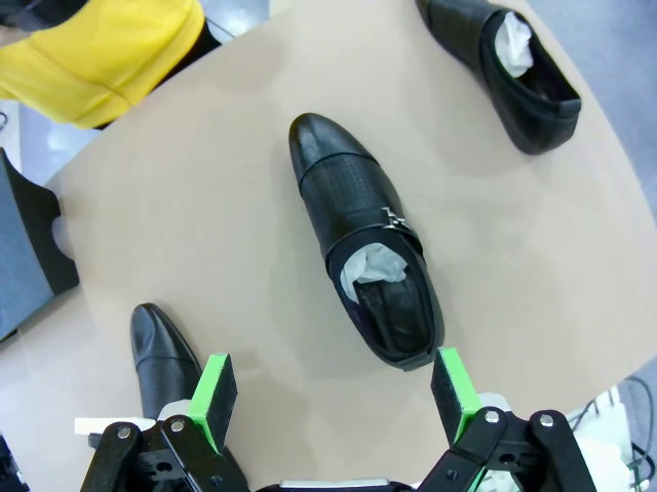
Planning a pinch grasp on the buckled shoe: how wide is it in cm? Leave out the unit.
Answer: 7.8
From where this photo was taken, how far away is the buckled shoe in cm? Leave out the unit.
Answer: 32.6
